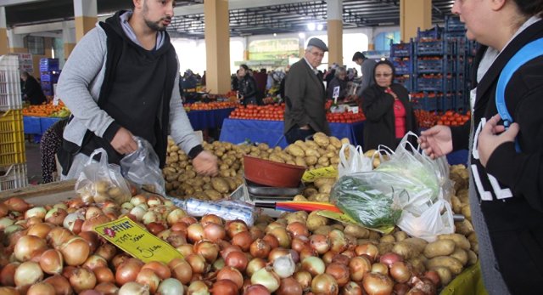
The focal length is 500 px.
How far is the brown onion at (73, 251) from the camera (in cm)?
143.4
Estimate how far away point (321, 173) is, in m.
2.92
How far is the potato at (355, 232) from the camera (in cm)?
195.6
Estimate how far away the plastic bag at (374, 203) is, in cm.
208.8
